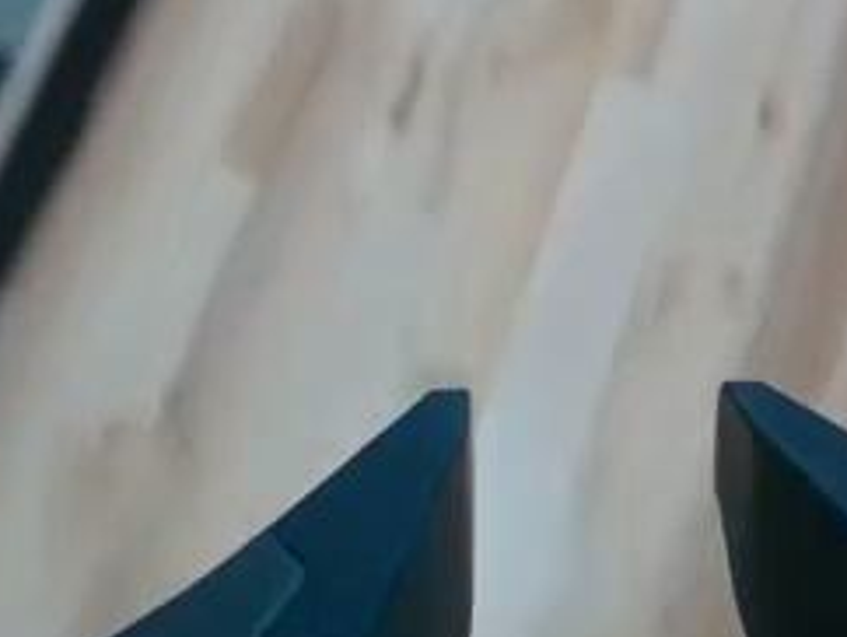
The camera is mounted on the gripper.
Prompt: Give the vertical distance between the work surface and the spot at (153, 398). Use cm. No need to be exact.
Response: 0cm.

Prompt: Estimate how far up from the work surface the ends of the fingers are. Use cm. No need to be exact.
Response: 35cm.

